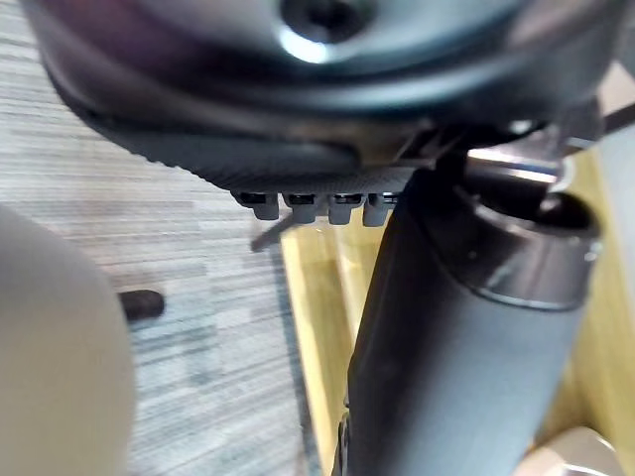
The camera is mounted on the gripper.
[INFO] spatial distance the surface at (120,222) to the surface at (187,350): 24.9 cm.
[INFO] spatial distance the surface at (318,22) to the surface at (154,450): 62.8 cm.
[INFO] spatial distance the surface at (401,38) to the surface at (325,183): 3.2 cm.
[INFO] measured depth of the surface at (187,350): 52.4 cm.
